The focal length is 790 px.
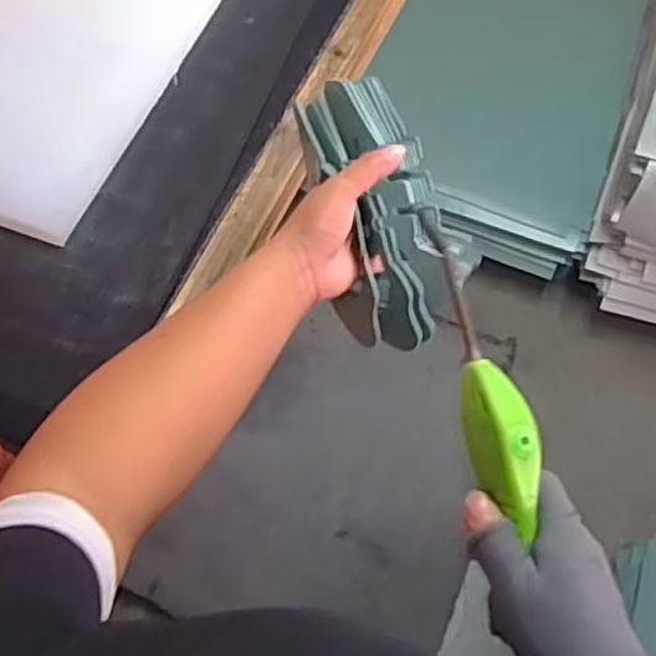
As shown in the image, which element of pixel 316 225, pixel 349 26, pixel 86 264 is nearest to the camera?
pixel 316 225

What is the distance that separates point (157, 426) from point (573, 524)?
0.724 ft

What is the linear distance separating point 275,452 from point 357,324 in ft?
3.225

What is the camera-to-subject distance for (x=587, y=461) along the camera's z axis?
1.619 m

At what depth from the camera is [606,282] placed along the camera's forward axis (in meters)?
1.577

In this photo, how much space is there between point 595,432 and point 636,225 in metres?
0.431

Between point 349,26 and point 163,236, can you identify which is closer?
point 163,236

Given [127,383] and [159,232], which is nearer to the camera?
[127,383]

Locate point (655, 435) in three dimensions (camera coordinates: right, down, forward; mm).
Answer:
(625, 199, 1600)

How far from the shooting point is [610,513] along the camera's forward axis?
5.255ft

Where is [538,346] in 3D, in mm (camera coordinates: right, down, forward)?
(423, 30, 1645)

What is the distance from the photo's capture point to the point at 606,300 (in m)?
1.600

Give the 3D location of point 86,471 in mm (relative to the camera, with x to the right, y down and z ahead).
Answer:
(-124, 72, 406)

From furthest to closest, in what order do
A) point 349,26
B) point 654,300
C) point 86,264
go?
point 654,300 → point 349,26 → point 86,264

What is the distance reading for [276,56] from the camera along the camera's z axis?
76.1 cm

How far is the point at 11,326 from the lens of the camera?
60.1cm

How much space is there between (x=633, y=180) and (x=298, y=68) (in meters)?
0.859

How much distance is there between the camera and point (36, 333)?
601mm

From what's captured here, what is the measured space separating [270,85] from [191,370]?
0.395 m

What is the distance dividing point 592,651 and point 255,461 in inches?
45.78

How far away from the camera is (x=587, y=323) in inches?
64.69

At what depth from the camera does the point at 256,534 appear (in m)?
1.510

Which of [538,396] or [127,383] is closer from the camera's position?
[127,383]
